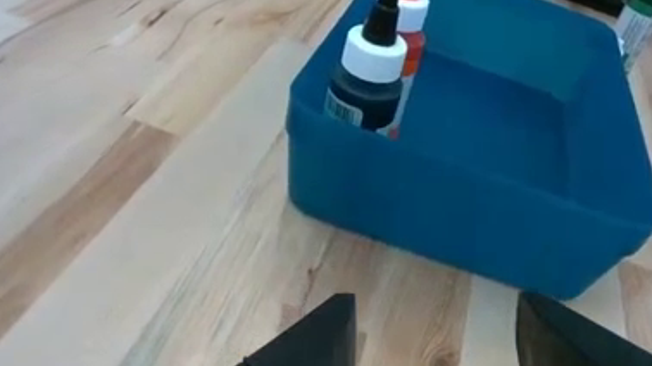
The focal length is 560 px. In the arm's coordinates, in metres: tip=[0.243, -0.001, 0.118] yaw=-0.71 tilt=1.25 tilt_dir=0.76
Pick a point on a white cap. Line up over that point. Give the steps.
White cap: pixel (373, 61)
Where the gripper would land: below the image
Error right in the image ≈ -0.013 m
Error up in the image ≈ 0.158 m
Image right, in the arm's axes = (cos(yaw), sin(yaw)) = (cos(-0.71), sin(-0.71)) = (0.758, -0.652)
Image up, in the arm's axes = (-sin(yaw), cos(yaw)) = (0.652, 0.758)
Move = error right × image right + error up × image up = -0.013 × (0.758, -0.652) + 0.158 × (0.652, 0.758) = (0.093, 0.128) m
Goal = tip + move = (0.243, -0.001) + (0.093, 0.128) = (0.336, 0.127) m
Length of the move = √(0.093² + 0.128²) = 0.158 m
Lined up before the move (within 0.02 m)? 0.158 ≥ 0.02, so no
